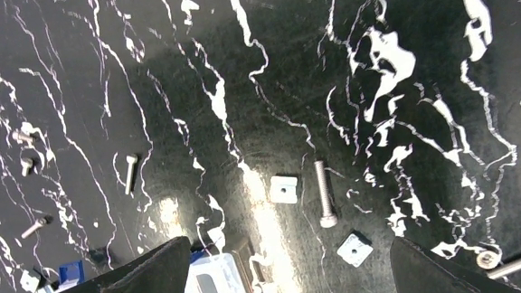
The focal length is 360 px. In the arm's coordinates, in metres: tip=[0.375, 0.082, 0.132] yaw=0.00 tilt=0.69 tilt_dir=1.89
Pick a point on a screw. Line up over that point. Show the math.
Screw: at (328, 220)
Spot straight below the gripper: (331, 191)
Offset right in the image ≈ -0.001 m
Offset up in the image ≈ -0.019 m
Image right, in the arm's axes = (cos(yaw), sin(yaw)) = (cos(0.00), sin(0.00)) = (1.000, 0.000)
Image up, in the arm's axes = (-sin(yaw), cos(yaw)) = (0.000, 1.000)
Move = offset right · image right + offset up · image up = -0.001 · (1.000, 0.000) + (-0.019) · (0.000, 1.000) = (-0.001, -0.019) m
Target = tip + move = (0.375, 0.082) + (-0.001, -0.019) = (0.374, 0.063) m
Distance to move = √((-0.001)² + (-0.019)²) = 0.019 m
Lined up to begin with (within 0.02 m)? 0.019 < 0.02, so yes
